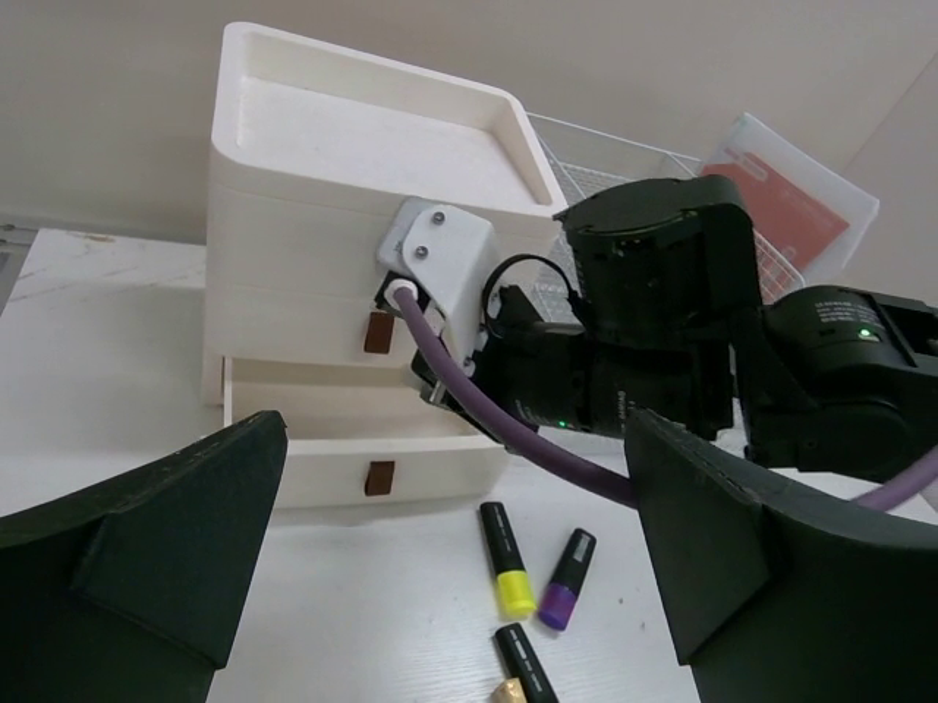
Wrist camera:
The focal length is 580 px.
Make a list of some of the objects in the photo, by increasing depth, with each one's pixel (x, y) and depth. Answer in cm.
white plastic drawer box: [317, 147]; 43.0 cm
black marker: [519, 658]; 43.3 cm
small wooden block: [378, 481]; 46.7 cm
black and yellow highlighter: [516, 598]; 46.9 cm
black and purple highlighter: [559, 599]; 47.8 cm
white plastic drawer box: [339, 419]; 54.8 cm

